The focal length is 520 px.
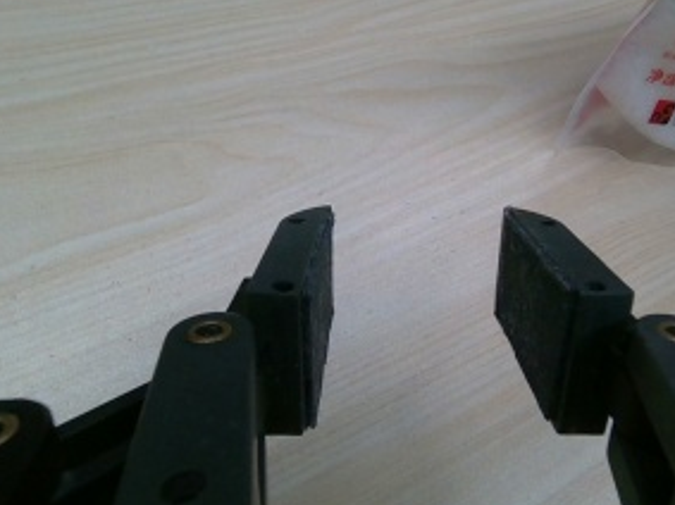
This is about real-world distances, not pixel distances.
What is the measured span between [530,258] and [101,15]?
0.198m

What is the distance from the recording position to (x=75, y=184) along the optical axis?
168 mm

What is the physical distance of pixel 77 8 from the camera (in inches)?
8.32

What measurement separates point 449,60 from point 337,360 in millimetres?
142

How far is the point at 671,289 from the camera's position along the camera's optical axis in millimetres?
166

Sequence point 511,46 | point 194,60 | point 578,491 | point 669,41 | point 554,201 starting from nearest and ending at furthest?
1. point 578,491
2. point 669,41
3. point 554,201
4. point 194,60
5. point 511,46

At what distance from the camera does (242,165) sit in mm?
178

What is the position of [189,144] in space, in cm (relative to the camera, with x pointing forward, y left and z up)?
(18.1, 5.0, 3.7)

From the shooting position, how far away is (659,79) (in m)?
0.165

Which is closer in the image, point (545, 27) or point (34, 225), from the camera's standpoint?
point (34, 225)

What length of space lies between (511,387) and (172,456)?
0.113 metres

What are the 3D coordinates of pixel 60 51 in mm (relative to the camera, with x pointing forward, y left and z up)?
(198, 101, 74)

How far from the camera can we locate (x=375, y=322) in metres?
0.151

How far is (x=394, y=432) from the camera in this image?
13.5 centimetres

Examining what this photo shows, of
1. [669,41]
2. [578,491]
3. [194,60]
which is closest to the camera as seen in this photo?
[578,491]

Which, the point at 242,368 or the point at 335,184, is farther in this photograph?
the point at 335,184

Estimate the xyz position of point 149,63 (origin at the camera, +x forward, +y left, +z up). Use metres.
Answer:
(0.199, 0.070, 0.071)

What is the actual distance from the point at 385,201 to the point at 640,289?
0.298 ft

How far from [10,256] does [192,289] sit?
51 millimetres

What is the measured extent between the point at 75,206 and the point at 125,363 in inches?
2.15

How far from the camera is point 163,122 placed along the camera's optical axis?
18.5 cm

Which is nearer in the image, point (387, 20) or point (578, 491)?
point (578, 491)

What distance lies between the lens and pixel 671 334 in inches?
2.76
